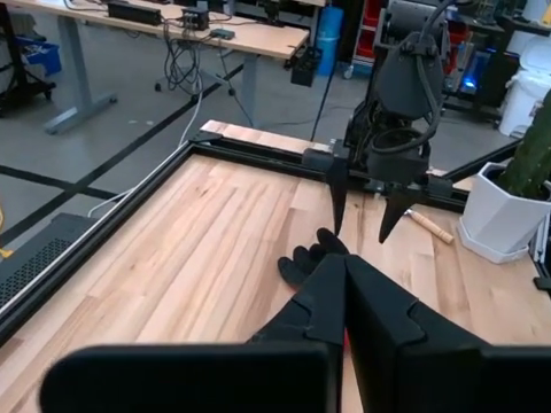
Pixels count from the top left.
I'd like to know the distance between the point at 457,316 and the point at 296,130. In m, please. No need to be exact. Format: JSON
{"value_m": 2.63}
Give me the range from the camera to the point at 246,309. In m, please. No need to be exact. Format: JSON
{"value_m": 0.52}
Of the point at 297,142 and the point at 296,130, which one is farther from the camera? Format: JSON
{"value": "point at 296,130"}
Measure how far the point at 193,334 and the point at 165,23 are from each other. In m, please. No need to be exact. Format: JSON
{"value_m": 2.03}
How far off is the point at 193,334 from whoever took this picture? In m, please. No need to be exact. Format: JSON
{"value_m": 0.48}
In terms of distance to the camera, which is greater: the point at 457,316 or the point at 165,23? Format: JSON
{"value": "point at 165,23"}
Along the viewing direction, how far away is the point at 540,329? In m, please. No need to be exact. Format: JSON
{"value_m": 0.53}
